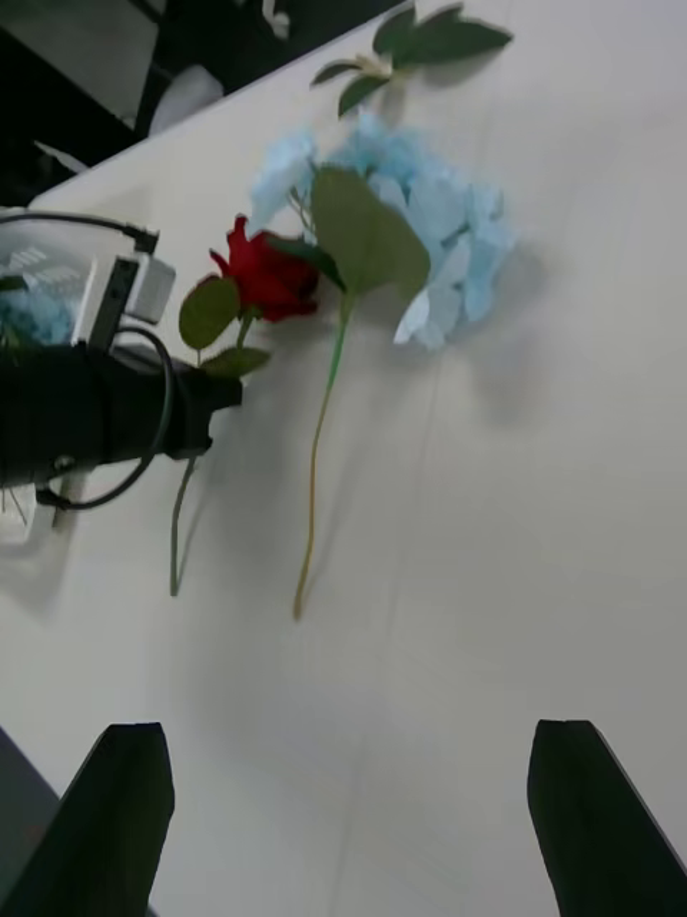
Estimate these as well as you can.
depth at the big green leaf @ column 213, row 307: 40.0 cm
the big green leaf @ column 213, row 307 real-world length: 5.6 cm
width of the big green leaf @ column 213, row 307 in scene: 3.3 cm
